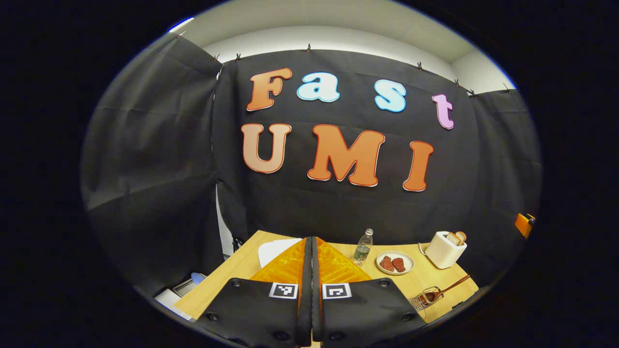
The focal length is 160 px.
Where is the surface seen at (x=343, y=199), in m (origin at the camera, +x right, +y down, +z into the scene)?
(0.176, 0.145, 0.784)

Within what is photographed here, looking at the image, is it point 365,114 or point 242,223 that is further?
point 242,223

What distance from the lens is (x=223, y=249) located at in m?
1.008

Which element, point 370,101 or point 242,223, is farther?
point 242,223

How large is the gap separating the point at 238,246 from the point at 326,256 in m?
1.222

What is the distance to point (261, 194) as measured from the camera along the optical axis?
882 mm

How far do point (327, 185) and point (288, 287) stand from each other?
732mm

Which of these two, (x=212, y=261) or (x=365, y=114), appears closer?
(x=365, y=114)

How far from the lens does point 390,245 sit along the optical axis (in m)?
0.767

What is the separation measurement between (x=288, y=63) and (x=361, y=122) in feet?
2.028

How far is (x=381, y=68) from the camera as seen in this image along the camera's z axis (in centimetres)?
63.2

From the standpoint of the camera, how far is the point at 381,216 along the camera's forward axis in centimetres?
75.8

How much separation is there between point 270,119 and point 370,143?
550 millimetres

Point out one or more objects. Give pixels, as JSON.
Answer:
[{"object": "white rice cooker", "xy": [276, 250]}, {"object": "water bottle", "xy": [362, 246]}]

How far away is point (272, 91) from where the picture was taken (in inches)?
29.76

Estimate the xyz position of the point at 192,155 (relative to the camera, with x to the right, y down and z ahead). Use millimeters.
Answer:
(-677, -132, 703)

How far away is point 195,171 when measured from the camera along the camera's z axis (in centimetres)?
72.8

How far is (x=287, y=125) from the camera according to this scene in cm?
76.8
